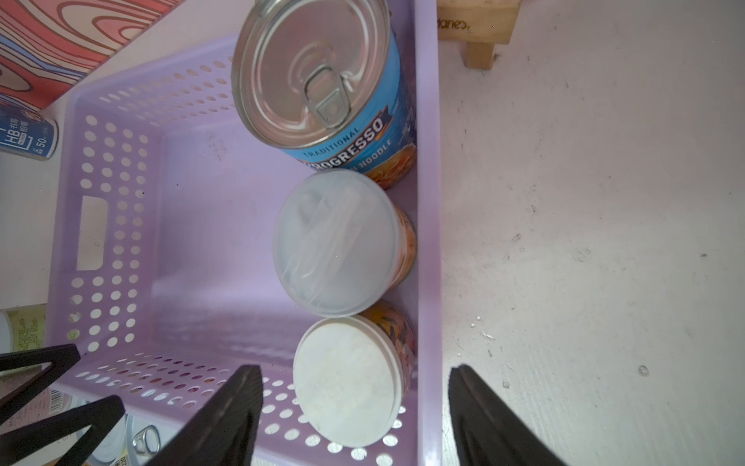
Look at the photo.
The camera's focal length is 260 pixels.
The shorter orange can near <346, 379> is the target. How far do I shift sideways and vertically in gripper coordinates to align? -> 0.9 cm left, 4.7 cm down
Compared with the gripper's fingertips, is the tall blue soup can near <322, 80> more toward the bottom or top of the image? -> top
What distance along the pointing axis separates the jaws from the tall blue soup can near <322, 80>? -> 8.0 cm
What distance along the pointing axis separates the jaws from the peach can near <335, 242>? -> 6.3 cm
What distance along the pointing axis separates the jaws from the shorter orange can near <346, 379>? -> 3.4 cm
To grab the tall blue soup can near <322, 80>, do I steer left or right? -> left
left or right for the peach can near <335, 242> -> left
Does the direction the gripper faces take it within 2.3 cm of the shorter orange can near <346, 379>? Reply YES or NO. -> NO
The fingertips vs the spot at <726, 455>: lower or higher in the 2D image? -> higher
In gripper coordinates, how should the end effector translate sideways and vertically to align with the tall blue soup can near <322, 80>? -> 1.9 cm left, 9.2 cm up
